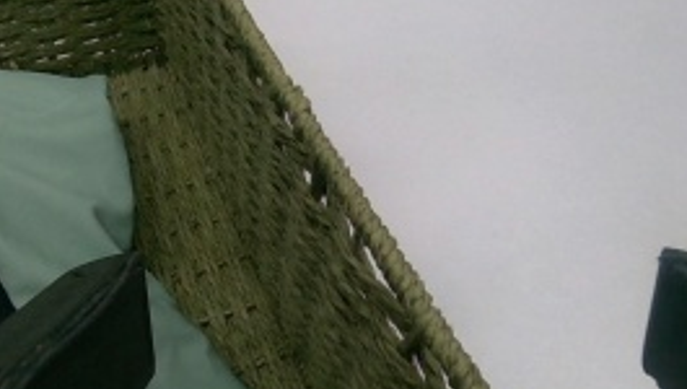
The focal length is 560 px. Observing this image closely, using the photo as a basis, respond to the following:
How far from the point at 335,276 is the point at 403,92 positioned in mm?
219

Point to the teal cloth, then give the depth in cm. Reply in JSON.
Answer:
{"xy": [27, 175], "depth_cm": 20.3}

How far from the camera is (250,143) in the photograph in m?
0.203

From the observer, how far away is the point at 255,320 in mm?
240

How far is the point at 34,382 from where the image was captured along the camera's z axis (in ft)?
0.197

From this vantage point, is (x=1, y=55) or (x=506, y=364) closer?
(x=506, y=364)

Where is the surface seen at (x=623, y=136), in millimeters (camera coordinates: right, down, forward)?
(170, -35, 346)

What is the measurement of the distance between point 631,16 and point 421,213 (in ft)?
0.875

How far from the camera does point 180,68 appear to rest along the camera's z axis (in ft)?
1.010

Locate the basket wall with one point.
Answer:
[229,190]

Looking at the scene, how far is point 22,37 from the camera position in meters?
0.299

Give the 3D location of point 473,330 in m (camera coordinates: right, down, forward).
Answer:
(0.058, 0.062, 0.250)

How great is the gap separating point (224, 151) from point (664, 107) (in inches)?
11.29

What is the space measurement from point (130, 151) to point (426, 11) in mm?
233

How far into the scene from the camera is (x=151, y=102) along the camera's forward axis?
320 millimetres

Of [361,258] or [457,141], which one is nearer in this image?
[361,258]

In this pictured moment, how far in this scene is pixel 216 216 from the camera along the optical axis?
0.274m

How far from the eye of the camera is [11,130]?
0.213 meters

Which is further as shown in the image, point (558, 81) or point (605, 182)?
point (558, 81)
